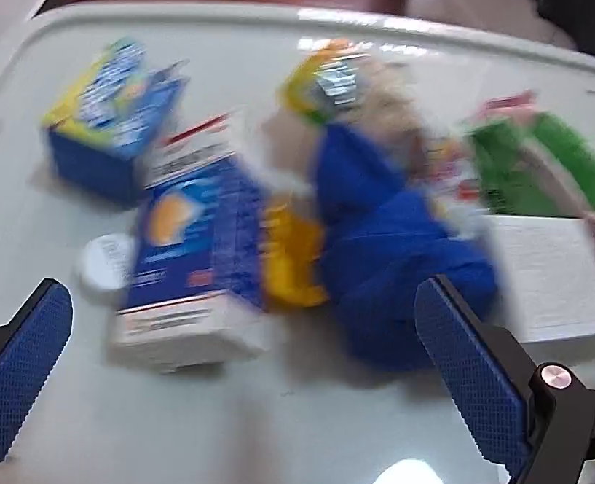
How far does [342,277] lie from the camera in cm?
18.3

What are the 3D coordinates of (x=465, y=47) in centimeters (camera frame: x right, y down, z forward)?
(16.1, -17.3, 36.7)

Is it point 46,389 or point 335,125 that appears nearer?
point 46,389

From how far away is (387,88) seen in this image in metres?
0.228

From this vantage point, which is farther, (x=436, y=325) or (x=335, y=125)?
(x=335, y=125)

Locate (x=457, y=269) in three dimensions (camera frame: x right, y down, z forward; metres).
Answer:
(0.060, 0.012, 0.161)

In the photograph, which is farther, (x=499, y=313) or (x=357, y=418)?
(x=357, y=418)

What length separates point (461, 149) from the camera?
237mm

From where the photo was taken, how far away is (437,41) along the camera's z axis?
0.362 metres

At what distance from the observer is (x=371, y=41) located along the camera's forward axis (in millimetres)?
347

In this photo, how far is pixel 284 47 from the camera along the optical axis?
0.325 meters

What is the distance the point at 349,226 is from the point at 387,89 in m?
0.087

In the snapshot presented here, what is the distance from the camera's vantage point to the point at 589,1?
449 millimetres

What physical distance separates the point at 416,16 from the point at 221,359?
1.221 metres

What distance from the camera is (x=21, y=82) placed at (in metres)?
0.266

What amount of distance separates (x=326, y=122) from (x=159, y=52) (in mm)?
157

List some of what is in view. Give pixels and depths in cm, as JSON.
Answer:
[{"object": "white box", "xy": [560, 276], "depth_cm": 16.8}, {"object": "blue box", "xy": [112, 127], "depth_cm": 19.6}, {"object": "crumpled blue wrapper", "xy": [381, 251], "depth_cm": 17.1}, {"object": "pale table", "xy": [170, 455], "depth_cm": 16.8}]

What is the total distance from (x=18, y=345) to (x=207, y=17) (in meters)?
0.327
